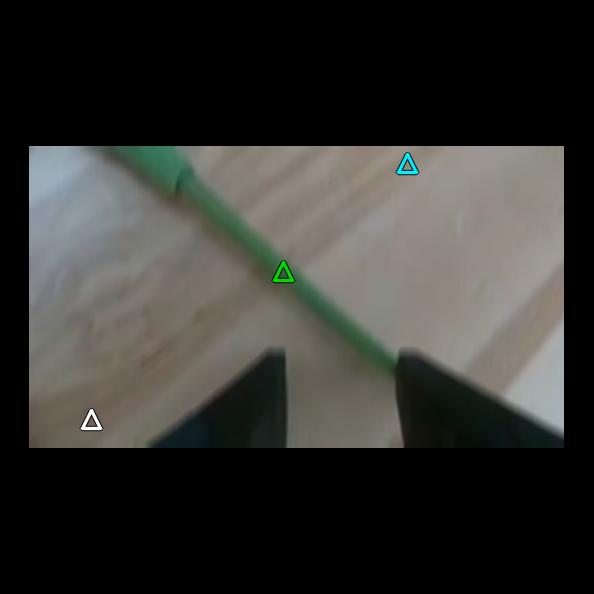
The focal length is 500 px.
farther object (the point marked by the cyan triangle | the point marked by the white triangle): The point marked by the cyan triangle.
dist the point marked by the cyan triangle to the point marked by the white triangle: 4 inches.
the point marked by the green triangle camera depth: 4 inches.
